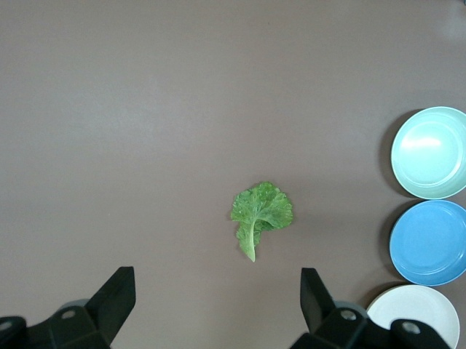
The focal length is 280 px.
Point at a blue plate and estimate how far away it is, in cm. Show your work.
Position in the image: (429, 242)
Edge pixels: (427, 201), (427, 286)
Size in the image = 286 - 201 = 85 px
Actual size ~ 19.5 cm
Distance from the camera = focal length * actual size / size in the image = 280 * 19.5 / 85 = 64.2 cm
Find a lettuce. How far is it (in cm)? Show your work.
Position in the image: (260, 212)
Edge pixels: (236, 237), (281, 191)
Size in the image = sqrt((281 - 236)**2 + (237 - 191)**2) = 64 px
Actual size ~ 14.1 cm
Distance from the camera = focal length * actual size / size in the image = 280 * 14.1 / 64 = 61.7 cm
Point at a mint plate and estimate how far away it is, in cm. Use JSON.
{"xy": [429, 153], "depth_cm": 61.4}
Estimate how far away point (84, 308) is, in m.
0.109
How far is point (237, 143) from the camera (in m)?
0.609
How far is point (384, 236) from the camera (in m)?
0.641
